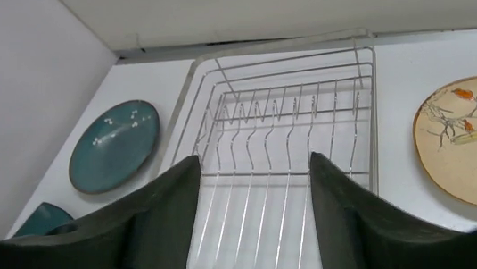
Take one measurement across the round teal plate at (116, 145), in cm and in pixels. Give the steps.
Physical span ≈ 21.0 cm
Opposite edges: (75, 187), (153, 108)
Span in the image = √((153 - 75)² + (187 - 108)²) = 111 px
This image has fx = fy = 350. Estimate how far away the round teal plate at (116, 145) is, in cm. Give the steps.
Depth = focal length · physical span / span in the image = 350 · 21.0 / 111 = 66.2 cm
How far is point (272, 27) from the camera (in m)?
0.710
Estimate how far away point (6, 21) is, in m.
0.725
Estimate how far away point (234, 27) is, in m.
0.740
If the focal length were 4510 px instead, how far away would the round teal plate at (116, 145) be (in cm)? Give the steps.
Depth = focal length · physical span / span in the image = 4510 · 21.0 / 111 = 853.2 cm
